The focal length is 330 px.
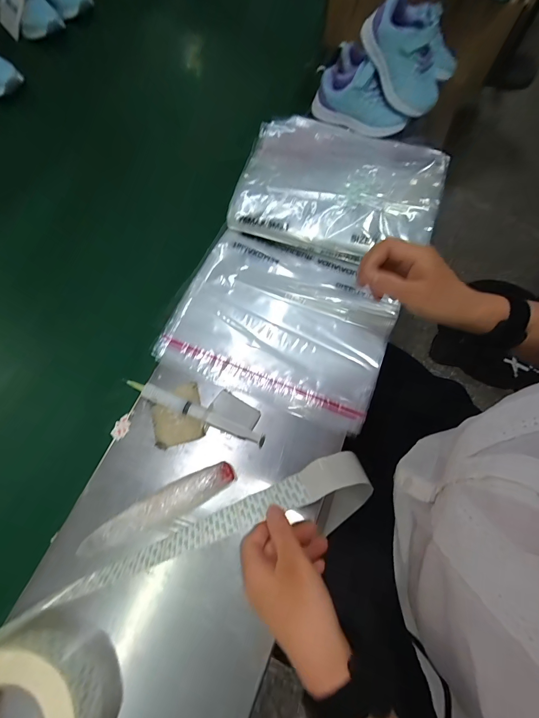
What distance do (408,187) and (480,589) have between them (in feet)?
1.425

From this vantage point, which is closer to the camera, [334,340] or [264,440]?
[264,440]

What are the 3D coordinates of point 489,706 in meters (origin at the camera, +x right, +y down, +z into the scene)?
(0.119, 0.187, 0.178)

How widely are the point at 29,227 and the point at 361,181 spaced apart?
704mm

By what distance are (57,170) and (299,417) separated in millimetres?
704

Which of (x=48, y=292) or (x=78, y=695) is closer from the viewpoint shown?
(x=78, y=695)

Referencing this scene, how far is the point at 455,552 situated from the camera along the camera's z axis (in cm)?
20.7

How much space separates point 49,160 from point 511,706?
94.3 centimetres

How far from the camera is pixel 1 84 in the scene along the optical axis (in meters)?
0.605

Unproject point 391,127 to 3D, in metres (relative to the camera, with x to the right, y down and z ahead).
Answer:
(0.197, -0.376, 0.537)

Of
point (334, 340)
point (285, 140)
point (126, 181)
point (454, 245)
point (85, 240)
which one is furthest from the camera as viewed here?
point (454, 245)

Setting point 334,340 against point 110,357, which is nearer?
point 334,340

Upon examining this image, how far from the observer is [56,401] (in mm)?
785

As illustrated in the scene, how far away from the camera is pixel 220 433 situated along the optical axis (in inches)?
15.05

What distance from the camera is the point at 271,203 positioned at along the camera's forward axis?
0.459m

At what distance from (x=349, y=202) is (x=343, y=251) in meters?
0.062

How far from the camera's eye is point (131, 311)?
800 millimetres

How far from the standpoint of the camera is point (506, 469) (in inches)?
8.05

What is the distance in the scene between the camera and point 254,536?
317 millimetres

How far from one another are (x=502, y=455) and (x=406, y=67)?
1.809ft

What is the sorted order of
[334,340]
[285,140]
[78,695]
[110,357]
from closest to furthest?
[78,695]
[334,340]
[285,140]
[110,357]

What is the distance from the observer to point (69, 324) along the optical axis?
2.590 feet

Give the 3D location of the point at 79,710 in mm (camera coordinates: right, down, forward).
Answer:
(-152, 282, 265)
